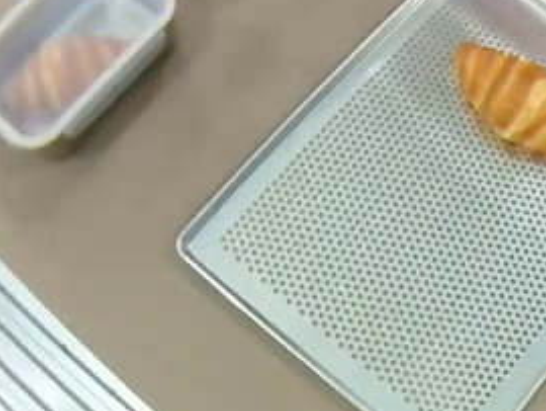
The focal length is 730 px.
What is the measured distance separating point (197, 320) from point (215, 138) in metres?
0.16

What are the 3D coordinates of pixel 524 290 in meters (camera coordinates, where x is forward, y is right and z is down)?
(0.584, 0.210, 0.070)

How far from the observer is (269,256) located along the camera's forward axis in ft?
2.01

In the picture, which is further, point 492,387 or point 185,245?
point 185,245

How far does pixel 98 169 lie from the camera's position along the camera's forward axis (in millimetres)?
650

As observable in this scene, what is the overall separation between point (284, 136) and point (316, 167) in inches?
1.58

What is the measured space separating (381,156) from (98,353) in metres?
0.29

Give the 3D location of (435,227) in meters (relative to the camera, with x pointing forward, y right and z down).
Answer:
(0.608, 0.137, 0.018)

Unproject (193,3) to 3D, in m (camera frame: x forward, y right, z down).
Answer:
(0.693, -0.082, -0.195)

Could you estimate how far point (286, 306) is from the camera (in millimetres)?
597

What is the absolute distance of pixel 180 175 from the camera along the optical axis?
2.103 feet

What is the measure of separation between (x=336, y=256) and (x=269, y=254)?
0.06 meters

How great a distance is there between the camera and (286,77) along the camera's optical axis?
0.66 meters

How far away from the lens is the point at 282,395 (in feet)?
1.90

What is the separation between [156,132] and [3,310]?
0.28m

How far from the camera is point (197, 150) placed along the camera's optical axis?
64.6cm

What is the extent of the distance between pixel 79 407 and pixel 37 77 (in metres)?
0.33

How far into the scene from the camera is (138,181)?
2.109 ft

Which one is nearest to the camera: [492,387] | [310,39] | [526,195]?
[492,387]

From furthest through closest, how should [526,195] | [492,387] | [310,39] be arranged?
1. [310,39]
2. [526,195]
3. [492,387]

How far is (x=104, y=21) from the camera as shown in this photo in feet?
2.27

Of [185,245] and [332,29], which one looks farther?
[332,29]
